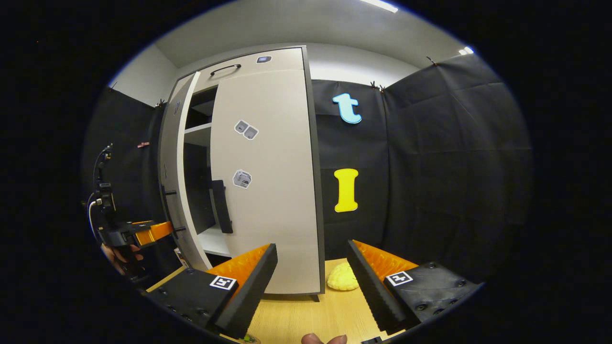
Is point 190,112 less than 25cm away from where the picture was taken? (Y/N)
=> N
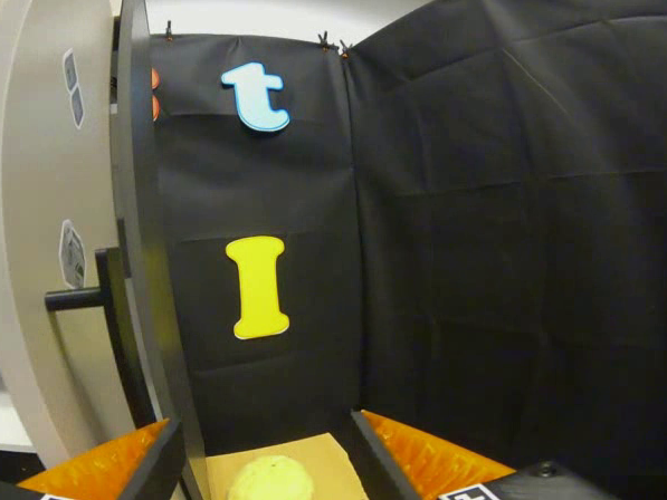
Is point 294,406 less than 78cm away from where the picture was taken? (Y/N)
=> N
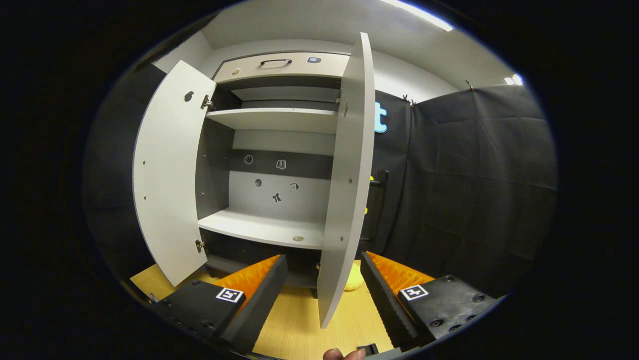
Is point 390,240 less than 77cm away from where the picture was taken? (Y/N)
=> N
